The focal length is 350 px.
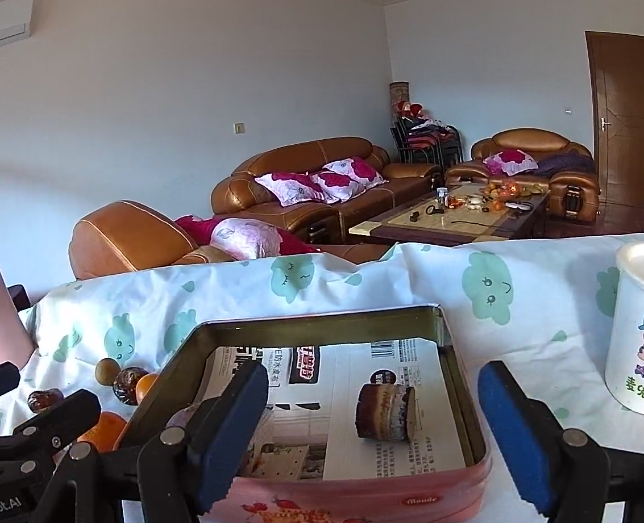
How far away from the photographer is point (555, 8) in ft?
8.52

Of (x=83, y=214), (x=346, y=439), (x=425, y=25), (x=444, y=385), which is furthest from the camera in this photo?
(x=425, y=25)

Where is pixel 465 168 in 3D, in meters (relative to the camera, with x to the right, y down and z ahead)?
(1.435, -0.962, 3.263)

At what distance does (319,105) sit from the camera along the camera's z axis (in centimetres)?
343.4

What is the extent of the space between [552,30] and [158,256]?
4.47 metres

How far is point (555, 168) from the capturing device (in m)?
2.76

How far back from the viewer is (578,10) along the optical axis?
7.904 feet

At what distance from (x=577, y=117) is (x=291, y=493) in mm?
4430

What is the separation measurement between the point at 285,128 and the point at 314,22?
1.35 m

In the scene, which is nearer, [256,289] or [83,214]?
[256,289]

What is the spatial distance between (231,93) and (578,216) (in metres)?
3.27

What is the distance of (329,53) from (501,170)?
7.408ft

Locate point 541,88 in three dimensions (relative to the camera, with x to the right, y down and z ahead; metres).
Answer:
(2.484, -2.082, 3.126)

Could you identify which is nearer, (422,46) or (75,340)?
(75,340)

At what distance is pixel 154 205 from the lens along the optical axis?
7.782ft

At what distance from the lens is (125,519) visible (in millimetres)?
147

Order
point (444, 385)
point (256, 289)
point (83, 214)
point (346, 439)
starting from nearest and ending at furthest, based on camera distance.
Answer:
1. point (346, 439)
2. point (444, 385)
3. point (256, 289)
4. point (83, 214)

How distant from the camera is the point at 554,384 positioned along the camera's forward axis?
0.645ft

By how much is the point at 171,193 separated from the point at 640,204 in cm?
483.4

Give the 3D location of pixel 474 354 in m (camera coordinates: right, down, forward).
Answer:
(0.119, 0.074, 0.249)

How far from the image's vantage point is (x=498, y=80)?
3.43 meters

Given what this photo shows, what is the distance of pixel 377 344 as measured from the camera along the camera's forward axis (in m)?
0.27

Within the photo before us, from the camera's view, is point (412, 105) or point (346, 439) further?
point (412, 105)
